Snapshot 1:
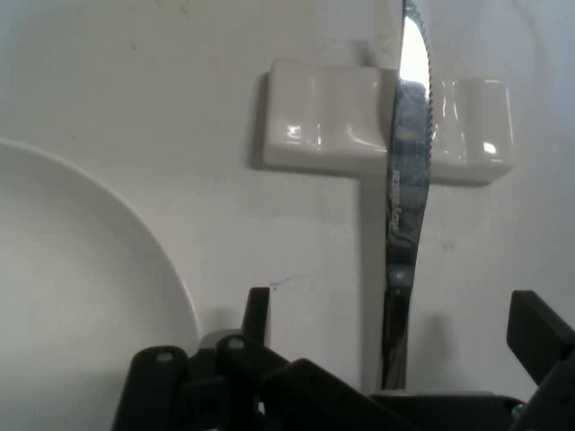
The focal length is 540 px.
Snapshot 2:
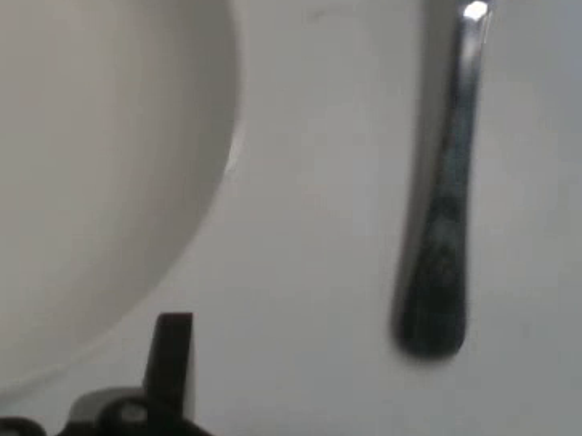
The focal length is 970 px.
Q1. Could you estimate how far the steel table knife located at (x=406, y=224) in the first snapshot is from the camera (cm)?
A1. roughly 23.3 cm

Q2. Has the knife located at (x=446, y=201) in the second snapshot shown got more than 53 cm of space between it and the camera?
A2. no

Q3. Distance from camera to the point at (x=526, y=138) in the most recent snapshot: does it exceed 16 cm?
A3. yes

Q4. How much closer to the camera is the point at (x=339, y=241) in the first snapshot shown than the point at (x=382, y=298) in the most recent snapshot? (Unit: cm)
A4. 7.2 cm

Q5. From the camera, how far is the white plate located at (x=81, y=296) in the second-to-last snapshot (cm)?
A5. roughly 21.3 cm

